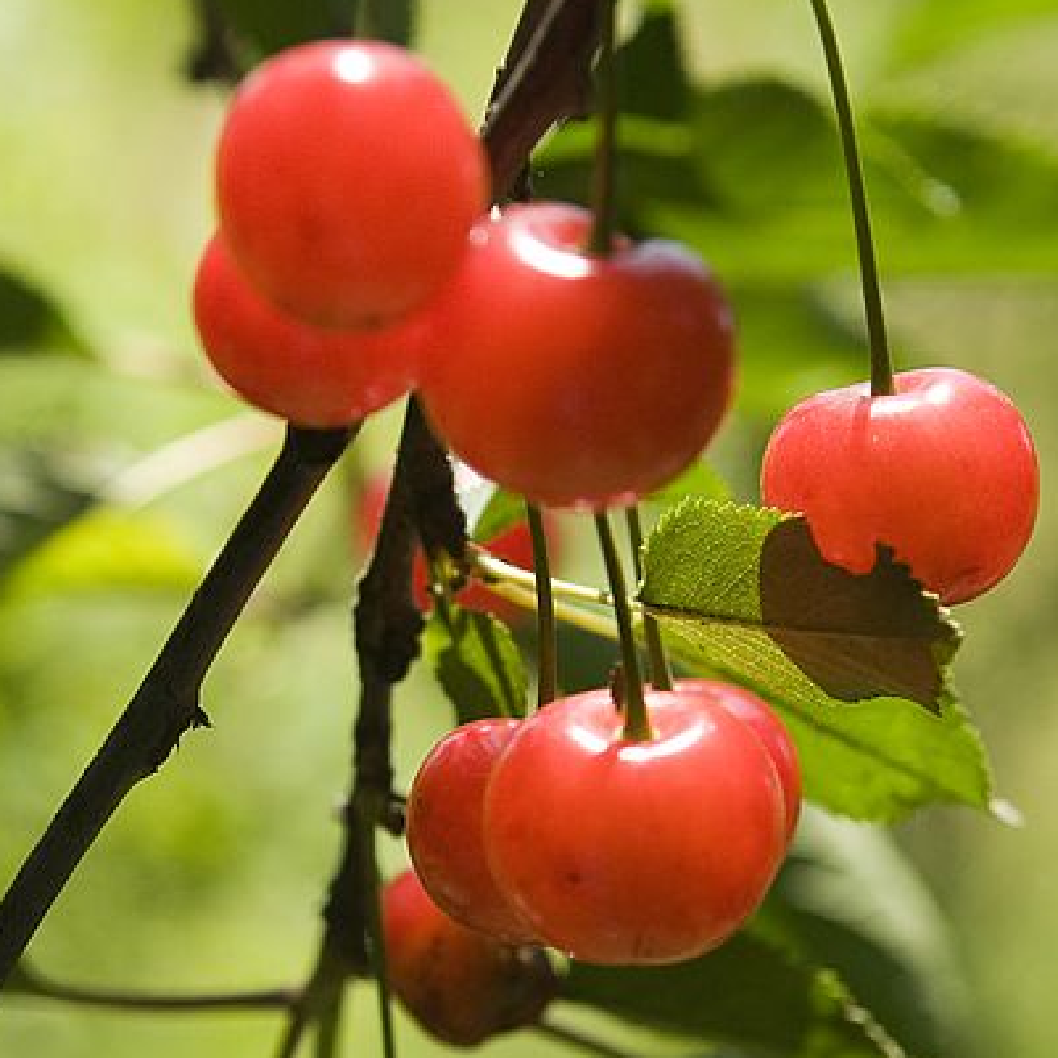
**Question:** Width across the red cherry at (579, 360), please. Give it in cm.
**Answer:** 1.7

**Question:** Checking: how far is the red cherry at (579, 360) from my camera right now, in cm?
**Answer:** 19.9

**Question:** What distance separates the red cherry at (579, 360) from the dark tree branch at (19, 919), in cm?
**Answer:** 4.9

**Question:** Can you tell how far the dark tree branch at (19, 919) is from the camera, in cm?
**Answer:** 21.8

